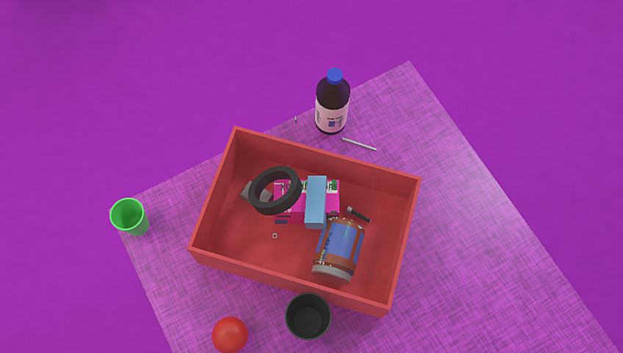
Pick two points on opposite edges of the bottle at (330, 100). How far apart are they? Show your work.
Physical size ≈ 6.4 cm
Edge pixels: (316, 100), (348, 102)
Size in pixels = sqrt((348 - 316)^2 + (102 - 100)^2) = 32 px
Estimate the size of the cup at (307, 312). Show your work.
Physical size ≈ 9.3 cm
Edge pixels: (307, 293), (307, 340)
Size in pixels = 340 - 293 = 47 px
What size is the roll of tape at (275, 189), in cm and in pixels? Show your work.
Physical size ≈ 10.0 cm
Edge pixels: (252, 205), (297, 175)
Size in pixels = sqrt((297 - 252)^2 + (205 - 175)^2) = 54 px
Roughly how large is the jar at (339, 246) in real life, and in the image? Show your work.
Physical size ≈ 12.3 cm
Edge pixels: (329, 281), (347, 219)
Size in pixels = sqrt((347 - 329)^2 + (281 - 219)^2) = 65 px
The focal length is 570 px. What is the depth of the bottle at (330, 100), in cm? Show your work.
Distance from the camera = focal length * physical size / size in pixels = 570 * 6.4 / 32 = 114.0 cm
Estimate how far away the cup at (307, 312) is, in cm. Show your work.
Distance from the camera = focal length * physical size / size in pixels = 570 * 9.3 / 47 = 112.8 cm
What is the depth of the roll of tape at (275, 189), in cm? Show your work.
Distance from the camera = focal length * physical size / size in pixels = 570 * 10.0 / 54 = 105.6 cm
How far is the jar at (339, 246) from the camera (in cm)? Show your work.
Distance from the camera = focal length * physical size / size in pixels = 570 * 12.3 / 65 = 107.9 cm
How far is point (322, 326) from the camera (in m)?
1.070
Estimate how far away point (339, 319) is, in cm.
110.1
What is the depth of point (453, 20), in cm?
219.5
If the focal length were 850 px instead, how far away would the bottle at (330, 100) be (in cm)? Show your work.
Distance from the camera = focal length * physical size / size in pixels = 850 * 6.4 / 32 = 170.0 cm
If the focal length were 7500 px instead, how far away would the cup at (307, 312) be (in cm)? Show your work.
Distance from the camera = focal length * physical size / size in pixels = 7500 * 9.3 / 47 = 1484.0 cm
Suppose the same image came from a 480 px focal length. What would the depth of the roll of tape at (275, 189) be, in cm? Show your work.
Distance from the camera = focal length * physical size / size in pixels = 480 * 10.0 / 54 = 88.9 cm
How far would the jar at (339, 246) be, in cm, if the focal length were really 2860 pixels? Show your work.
Distance from the camera = focal length * physical size / size in pixels = 2860 * 12.3 / 65 = 541.2 cm
